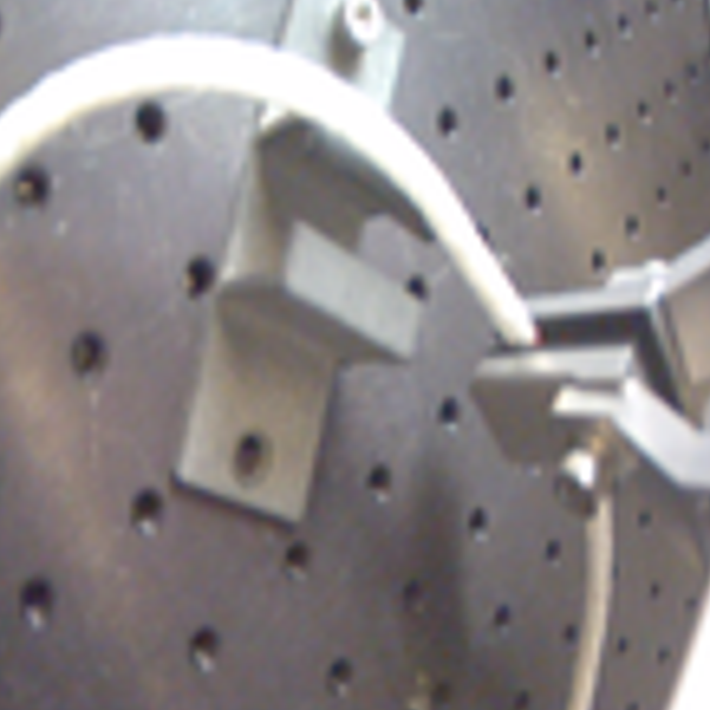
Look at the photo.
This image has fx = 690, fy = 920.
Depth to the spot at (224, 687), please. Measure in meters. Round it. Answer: 0.13 m
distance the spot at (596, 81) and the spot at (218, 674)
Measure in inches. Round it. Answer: 7 in
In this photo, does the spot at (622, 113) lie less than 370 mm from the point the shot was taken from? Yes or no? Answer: Yes
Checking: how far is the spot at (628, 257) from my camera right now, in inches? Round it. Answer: 9 in
